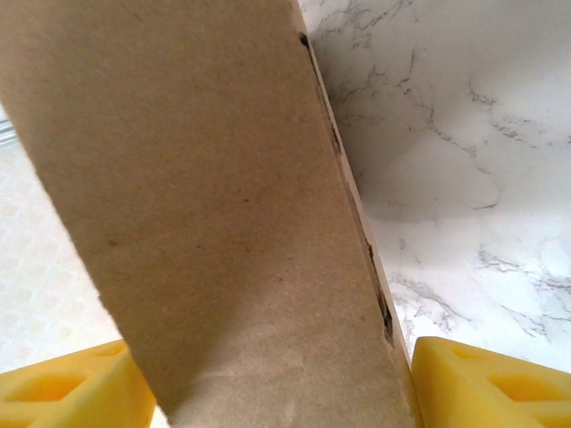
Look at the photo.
### please estimate depth for the spot at pixel (144, 93)
Give it in millimeters.
about 62 millimetres

### Depth reading at the spot at pixel (252, 164) (millimeters)?
about 66 millimetres

### The spot at pixel (433, 395) or the spot at pixel (513, 105), which one's closer?
the spot at pixel (433, 395)

### How far into the scene is the spot at pixel (484, 169), counting from the camera (millimeters)?
about 194 millimetres

### Distance of the spot at pixel (165, 404) from the lens (millimeters)?
about 79 millimetres

### camera to the spot at pixel (216, 61) distance pls
Give it in millimeters.
about 61 millimetres

